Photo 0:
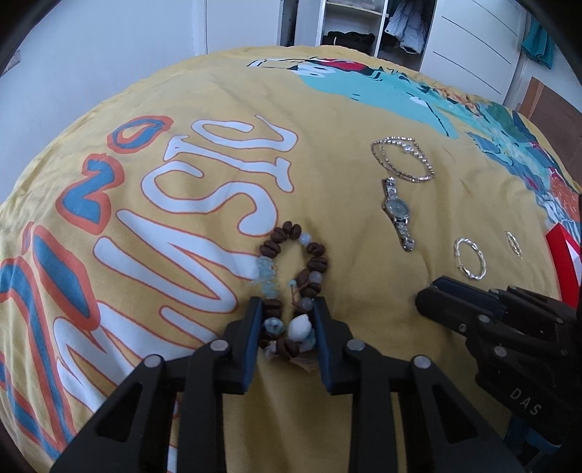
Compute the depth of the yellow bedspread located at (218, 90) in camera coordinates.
0.254 m
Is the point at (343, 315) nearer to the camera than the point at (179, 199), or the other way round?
the point at (343, 315)
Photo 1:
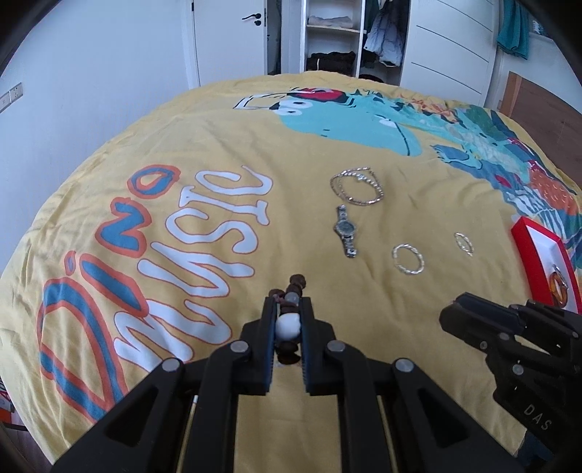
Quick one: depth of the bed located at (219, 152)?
0.324 m
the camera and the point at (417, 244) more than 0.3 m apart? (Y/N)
N
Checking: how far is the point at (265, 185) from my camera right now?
0.279 m
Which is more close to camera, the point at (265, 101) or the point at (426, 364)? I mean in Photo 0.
the point at (426, 364)
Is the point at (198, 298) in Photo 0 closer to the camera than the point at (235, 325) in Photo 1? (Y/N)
Y
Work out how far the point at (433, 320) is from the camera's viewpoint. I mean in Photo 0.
0.105 m
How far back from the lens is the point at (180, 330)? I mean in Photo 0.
0.089 m
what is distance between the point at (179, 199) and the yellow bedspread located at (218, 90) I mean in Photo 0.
0.226 m
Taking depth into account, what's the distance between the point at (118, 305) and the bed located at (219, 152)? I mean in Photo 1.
0.266 m
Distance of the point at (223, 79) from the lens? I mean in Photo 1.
1.498 m
